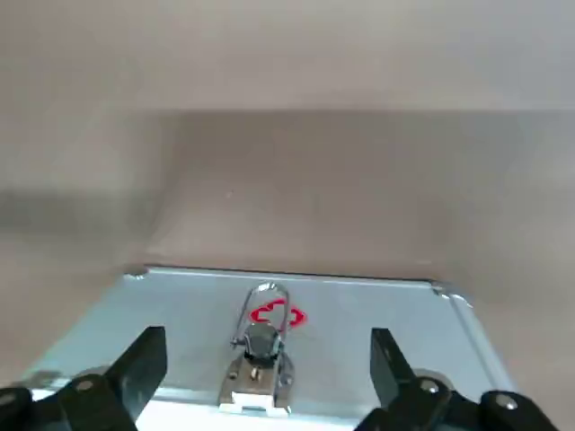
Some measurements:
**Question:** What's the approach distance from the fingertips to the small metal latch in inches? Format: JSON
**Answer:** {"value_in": 0.6}

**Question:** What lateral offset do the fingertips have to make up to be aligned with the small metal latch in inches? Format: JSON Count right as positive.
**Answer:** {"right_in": -0.3}

